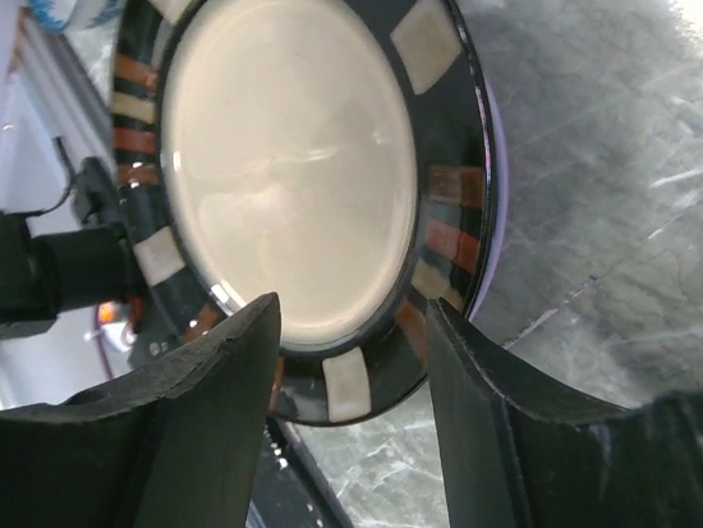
camera to pixel 102,102 distance pls
Answer in inches. Tell me briefly.
Looks like 17.2 in.
camera to pixel 524,292 distance pls
Answer in inches. Tell me briefly.
Looks like 8.4 in.
camera to pixel 363,132 distance pls
Answer in inches. Tell me briefly.
Looks like 7.4 in.
